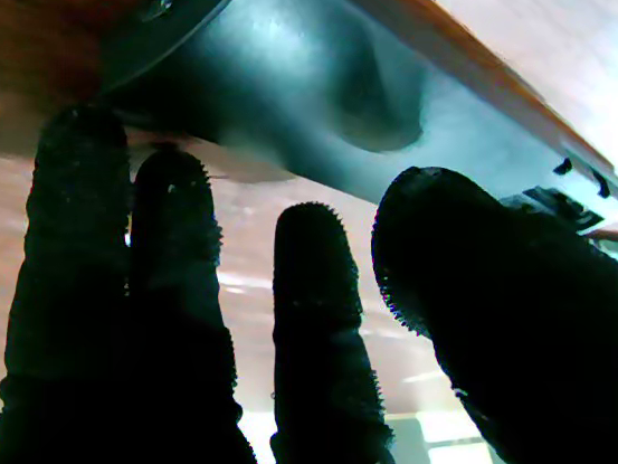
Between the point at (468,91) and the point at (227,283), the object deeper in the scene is the point at (227,283).
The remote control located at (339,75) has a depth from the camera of 9.3 cm.
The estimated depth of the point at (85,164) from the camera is 9.1 cm.
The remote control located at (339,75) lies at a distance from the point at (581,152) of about 8.6 cm.
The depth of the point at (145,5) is 8.0 cm.
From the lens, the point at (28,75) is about 9.6 cm away.
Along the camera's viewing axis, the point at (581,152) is 15.7 cm out.
